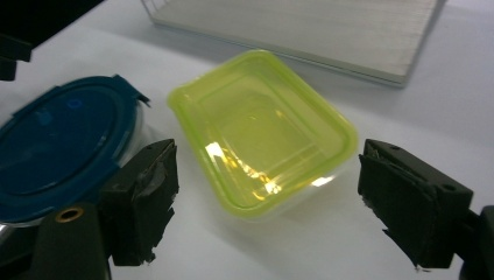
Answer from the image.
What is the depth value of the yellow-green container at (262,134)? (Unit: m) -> Around 0.205 meters
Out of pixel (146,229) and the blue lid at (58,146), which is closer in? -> Pixel (146,229)
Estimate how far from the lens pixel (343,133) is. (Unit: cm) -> Around 18.5 centimeters
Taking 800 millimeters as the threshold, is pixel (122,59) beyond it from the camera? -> Nope
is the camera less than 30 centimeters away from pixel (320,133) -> Yep
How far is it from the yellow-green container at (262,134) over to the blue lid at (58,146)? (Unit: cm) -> Around 17.0 centimeters
